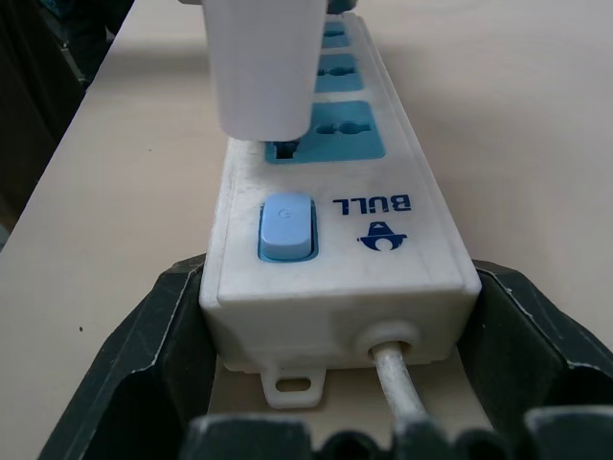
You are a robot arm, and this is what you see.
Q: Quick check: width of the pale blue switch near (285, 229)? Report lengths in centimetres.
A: 1.0 cm
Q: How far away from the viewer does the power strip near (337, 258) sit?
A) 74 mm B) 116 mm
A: A)
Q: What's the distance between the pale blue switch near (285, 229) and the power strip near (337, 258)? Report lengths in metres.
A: 0.012 m
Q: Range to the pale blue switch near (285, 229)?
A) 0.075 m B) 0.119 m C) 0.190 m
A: A)
